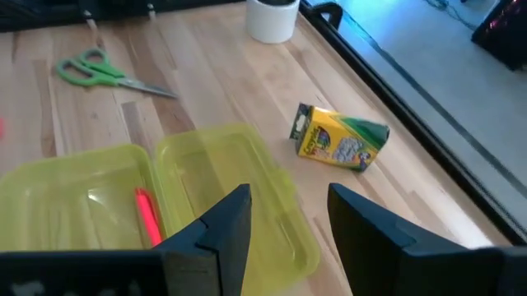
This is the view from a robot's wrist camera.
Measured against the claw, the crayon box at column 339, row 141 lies right.
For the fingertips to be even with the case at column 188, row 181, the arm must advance 21 centimeters.
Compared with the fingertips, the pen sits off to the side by 15 centimeters to the left.
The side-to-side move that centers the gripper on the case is 11 centimeters to the left.
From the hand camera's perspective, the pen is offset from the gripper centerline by 12 centimeters down.
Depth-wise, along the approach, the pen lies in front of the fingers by 16 centimeters.
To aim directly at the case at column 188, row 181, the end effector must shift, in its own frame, down.
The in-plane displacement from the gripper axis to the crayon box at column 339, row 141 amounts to 8 centimeters to the right and 6 centimeters down.
